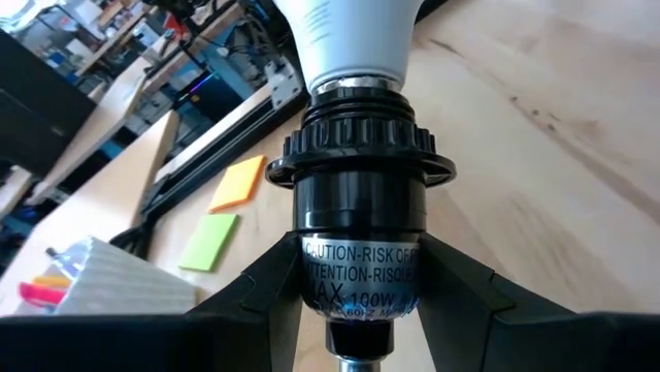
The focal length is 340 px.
Roughly how far is the spot at pixel 75,102 from the spot at pixel 642,271 in the actual scene? In inches, please.
=> They're about 129.0 inches apart.
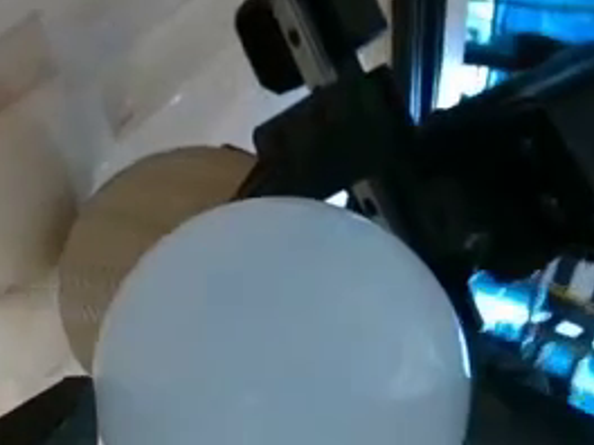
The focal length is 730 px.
Roughly how far is the lightbulb at 280,385 from the spot at pixel 25,93 in the actual scene? In inches, please.
=> They're about 10.4 inches apart.
